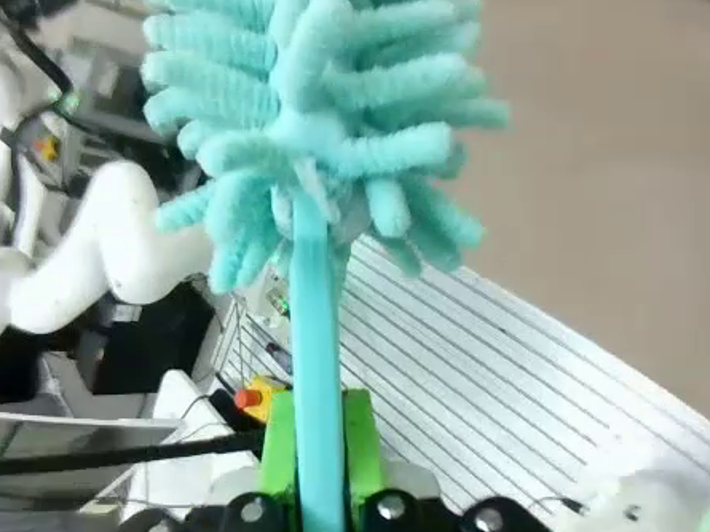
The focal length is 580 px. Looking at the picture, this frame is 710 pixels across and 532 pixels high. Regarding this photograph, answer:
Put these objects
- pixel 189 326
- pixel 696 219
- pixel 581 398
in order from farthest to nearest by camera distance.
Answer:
pixel 189 326 → pixel 581 398 → pixel 696 219

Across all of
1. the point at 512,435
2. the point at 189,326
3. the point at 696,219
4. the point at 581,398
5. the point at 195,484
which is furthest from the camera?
the point at 189,326

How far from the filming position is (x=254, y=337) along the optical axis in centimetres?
118.0

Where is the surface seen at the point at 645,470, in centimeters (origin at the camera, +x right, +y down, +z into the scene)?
(37.4, 25.2, 64.0)

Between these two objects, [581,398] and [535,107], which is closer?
[535,107]

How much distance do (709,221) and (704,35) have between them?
204mm

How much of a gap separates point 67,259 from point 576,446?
2.759 ft

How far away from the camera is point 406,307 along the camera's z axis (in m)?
0.937

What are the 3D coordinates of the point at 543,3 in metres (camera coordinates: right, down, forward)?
(0.243, -0.330, 0.656)

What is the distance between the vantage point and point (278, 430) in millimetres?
121

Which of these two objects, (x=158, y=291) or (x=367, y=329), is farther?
(x=367, y=329)

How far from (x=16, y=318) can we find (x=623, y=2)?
3.446ft

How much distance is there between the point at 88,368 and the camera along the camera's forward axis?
2.313 metres

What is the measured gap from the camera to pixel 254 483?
0.109m

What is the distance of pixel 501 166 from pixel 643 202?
0.609 feet

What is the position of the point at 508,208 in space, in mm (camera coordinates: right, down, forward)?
(185, -69, 678)

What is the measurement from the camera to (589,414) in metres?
0.716

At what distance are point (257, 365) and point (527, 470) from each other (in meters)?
0.609

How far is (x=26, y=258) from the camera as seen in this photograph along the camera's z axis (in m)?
0.989

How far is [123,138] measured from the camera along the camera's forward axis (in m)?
2.300

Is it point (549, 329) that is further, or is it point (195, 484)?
point (195, 484)

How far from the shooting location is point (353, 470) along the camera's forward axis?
0.110 m
